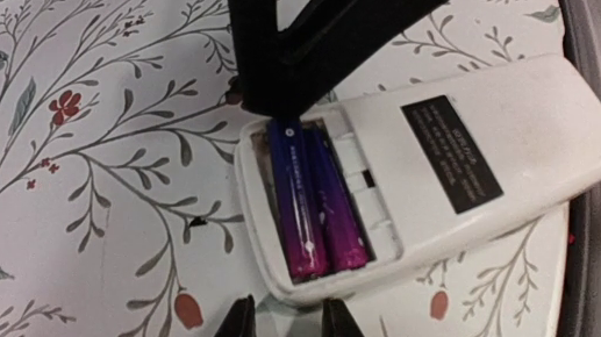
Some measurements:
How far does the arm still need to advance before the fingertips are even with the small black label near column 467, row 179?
2 centimetres.
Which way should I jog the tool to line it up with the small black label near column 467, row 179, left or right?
Right.
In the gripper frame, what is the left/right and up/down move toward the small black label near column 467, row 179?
5 centimetres to the right; 3 centimetres up.
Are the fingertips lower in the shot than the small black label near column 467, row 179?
Yes.
